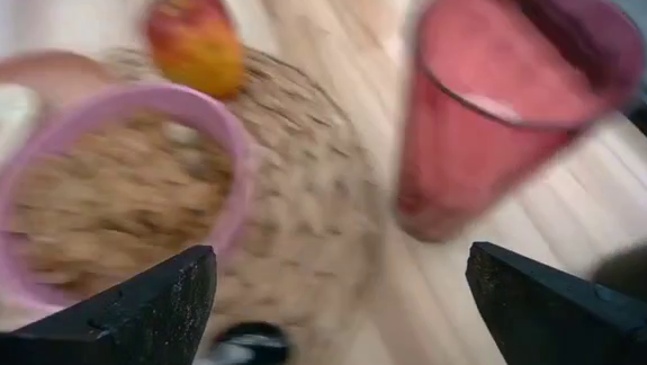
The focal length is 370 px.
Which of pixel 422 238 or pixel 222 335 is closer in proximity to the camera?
pixel 222 335

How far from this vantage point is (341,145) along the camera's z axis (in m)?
0.306

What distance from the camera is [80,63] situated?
0.331 meters

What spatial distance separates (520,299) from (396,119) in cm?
26.0

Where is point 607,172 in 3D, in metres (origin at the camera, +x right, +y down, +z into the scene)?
(0.230, -0.008, 0.299)

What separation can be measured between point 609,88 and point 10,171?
1.031ft

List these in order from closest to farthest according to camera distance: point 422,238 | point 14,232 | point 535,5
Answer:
point 535,5 → point 14,232 → point 422,238

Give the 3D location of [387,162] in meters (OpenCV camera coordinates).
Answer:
(0.053, -0.016, 0.305)

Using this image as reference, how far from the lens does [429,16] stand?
16.4 cm

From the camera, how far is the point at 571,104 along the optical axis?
17.0 centimetres

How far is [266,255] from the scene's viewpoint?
0.260m

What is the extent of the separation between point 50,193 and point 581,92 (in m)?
0.286

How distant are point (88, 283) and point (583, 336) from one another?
0.222m

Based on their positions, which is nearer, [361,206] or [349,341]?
[349,341]

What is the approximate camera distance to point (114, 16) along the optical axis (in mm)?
410

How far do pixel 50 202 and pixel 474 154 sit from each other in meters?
0.231

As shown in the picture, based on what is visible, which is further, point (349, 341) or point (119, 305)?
point (349, 341)

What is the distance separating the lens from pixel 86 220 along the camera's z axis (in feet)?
0.635

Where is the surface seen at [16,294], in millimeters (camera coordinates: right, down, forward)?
(-150, 55, 169)

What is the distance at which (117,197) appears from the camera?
0.196 metres

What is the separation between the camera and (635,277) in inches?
7.77

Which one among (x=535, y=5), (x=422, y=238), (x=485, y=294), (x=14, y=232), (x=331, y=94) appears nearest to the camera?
(x=485, y=294)

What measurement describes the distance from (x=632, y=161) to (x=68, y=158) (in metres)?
0.427
